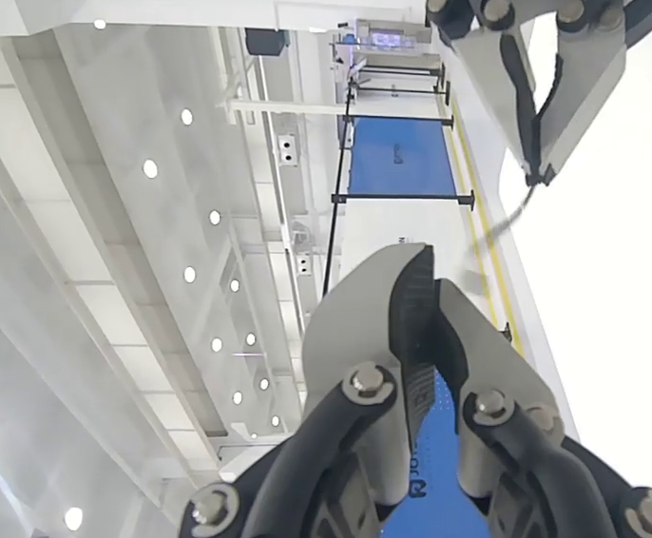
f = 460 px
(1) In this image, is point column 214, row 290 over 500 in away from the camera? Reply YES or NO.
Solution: NO
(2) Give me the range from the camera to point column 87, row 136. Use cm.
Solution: 481 cm
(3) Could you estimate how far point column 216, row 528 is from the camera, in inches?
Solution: 3 in
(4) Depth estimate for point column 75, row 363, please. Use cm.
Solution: 511 cm
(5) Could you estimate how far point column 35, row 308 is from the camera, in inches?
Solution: 186 in
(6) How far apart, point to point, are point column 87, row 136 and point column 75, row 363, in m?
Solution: 2.27 m
